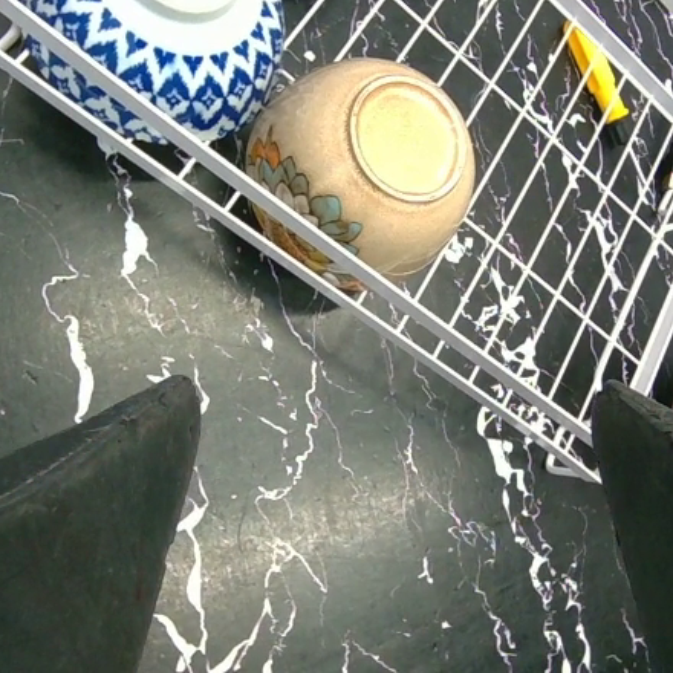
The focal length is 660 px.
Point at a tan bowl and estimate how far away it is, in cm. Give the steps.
Pixel: (360, 152)
Endpoints: (286, 89), (462, 218)
Apparent size = sqrt((462 - 286)**2 + (218 - 89)**2) = 218 px
Physical size ~ 9.9 cm
Distance from the camera = focal length * physical size / apparent size = 660 * 9.9 / 218 = 30.0 cm
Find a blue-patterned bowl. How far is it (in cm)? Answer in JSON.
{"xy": [165, 3], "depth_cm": 25.5}
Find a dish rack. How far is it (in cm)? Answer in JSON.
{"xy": [503, 305], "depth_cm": 43.6}
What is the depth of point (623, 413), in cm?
13.0
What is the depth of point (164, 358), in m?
0.336
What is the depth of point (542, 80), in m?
0.468
